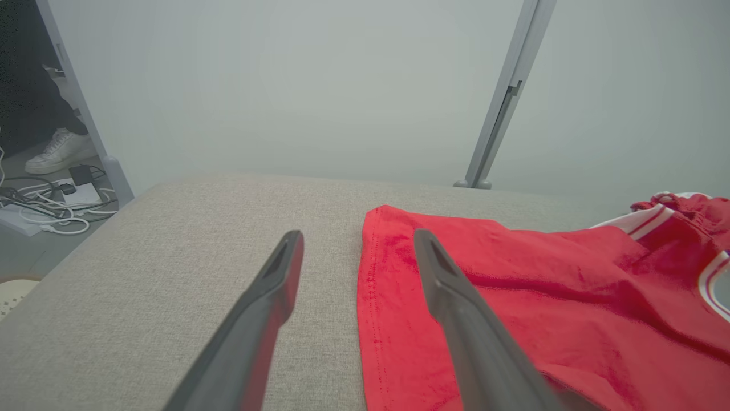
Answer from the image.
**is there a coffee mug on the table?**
no, there's no mug on the table.

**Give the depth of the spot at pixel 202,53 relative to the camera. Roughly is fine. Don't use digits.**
Five hundred seventy-five millimetres

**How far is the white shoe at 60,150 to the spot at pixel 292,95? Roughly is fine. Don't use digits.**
One thousand one hundred eighty-one millimetres

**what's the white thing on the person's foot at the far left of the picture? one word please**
shoe

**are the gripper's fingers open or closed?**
they're open, with a gap between them.

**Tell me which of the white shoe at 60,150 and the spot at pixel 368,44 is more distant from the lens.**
The white shoe at 60,150

